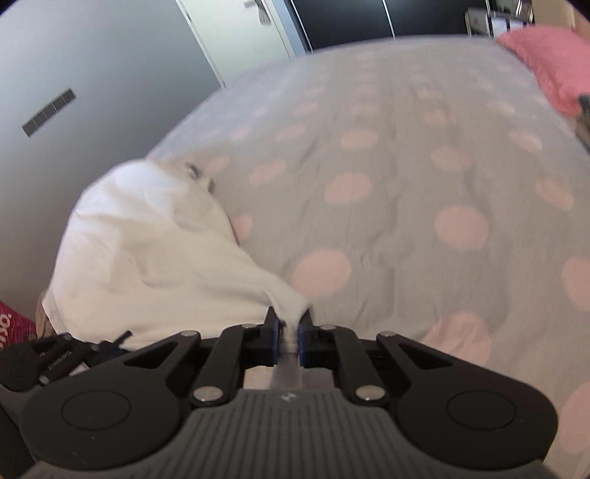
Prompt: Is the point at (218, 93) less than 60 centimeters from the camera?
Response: No.

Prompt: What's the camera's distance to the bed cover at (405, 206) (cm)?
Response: 34.4 centimeters.

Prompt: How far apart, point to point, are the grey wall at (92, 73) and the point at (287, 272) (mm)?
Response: 2013 millimeters.

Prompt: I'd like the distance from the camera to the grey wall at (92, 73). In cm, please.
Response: 122.4 centimeters.

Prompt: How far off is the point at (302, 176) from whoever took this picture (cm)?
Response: 46.8 centimeters.

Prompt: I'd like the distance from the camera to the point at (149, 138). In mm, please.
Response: 1792 millimeters.

